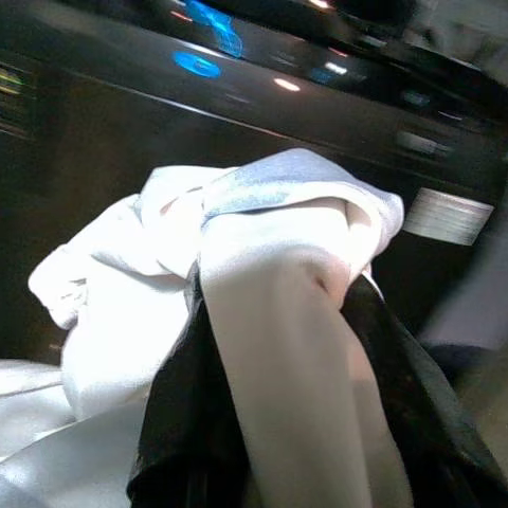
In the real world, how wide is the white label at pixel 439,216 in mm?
46 mm
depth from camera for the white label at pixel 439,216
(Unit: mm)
421 mm
